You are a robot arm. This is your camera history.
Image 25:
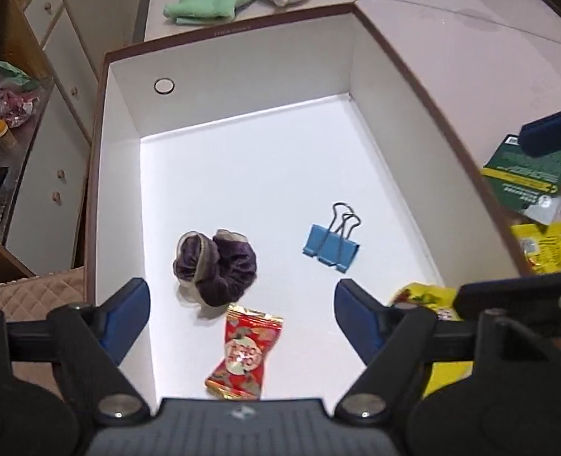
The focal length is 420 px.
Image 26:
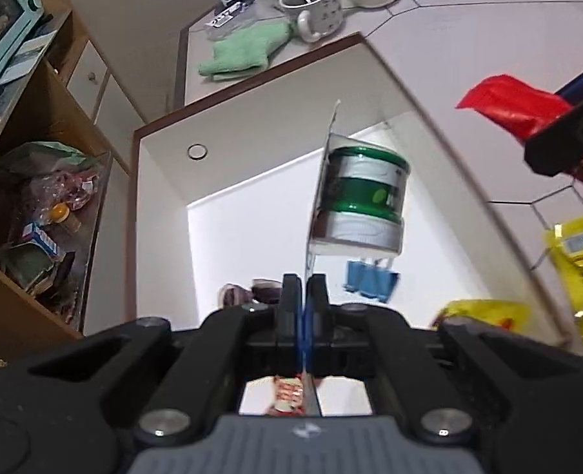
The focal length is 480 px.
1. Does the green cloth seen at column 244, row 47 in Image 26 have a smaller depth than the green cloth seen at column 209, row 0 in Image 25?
no
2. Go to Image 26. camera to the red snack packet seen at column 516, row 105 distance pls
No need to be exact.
18 centimeters
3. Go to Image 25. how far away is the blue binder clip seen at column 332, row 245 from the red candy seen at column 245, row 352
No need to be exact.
11 centimeters
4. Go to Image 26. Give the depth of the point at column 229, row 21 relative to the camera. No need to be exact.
73 centimeters
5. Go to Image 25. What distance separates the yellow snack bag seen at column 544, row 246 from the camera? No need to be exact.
32 centimeters
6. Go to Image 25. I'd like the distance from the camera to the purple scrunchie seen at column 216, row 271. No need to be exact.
30 centimeters
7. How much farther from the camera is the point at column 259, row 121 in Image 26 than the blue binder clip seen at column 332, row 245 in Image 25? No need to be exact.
14 centimeters
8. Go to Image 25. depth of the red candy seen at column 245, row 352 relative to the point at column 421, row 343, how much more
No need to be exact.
20 centimeters
